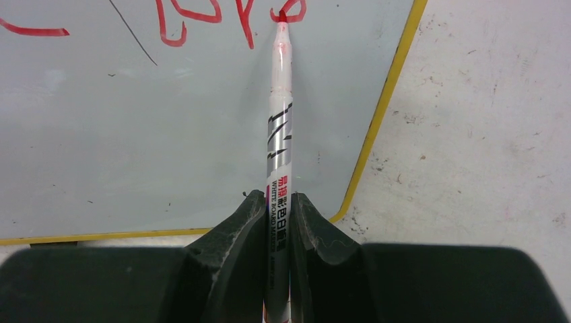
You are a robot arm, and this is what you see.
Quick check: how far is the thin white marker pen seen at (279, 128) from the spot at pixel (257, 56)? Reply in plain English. The vector from the thin white marker pen seen at (279, 128) to the spot at pixel (257, 56) has a length of 3.4 cm.
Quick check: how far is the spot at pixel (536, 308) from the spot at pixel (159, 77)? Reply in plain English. The vector from the spot at pixel (536, 308) to the spot at pixel (159, 77) has a length of 14.0 cm.
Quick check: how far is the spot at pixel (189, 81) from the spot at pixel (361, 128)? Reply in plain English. The vector from the spot at pixel (189, 81) to the spot at pixel (361, 128) has a length of 8.7 cm.
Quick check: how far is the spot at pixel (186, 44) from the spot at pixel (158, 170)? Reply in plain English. The vector from the spot at pixel (186, 44) to the spot at pixel (158, 170) has a length of 8.7 cm.
